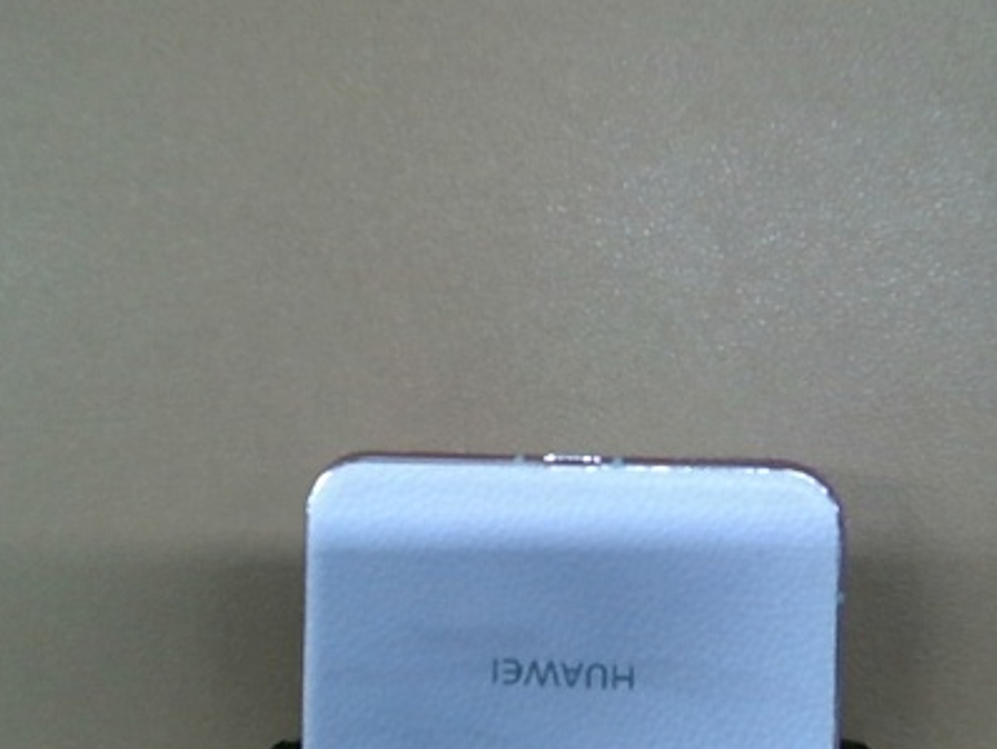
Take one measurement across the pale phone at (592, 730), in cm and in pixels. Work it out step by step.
Actual span: about 7.2 cm
Endpoints: (304, 726), (837, 734)
Span in pixels = sqrt((837 - 304)^2 + (734 - 726)^2) = 533 px
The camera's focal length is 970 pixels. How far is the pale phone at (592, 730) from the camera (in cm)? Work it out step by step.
Distance = focal length * actual span / span in pixels = 970 * 7.2 / 533 = 13.1 cm
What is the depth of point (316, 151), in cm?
15.1
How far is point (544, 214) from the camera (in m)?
0.149
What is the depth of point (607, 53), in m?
0.149
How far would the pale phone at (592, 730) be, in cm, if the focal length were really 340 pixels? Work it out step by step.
Distance = focal length * actual span / span in pixels = 340 * 7.2 / 533 = 4.6 cm
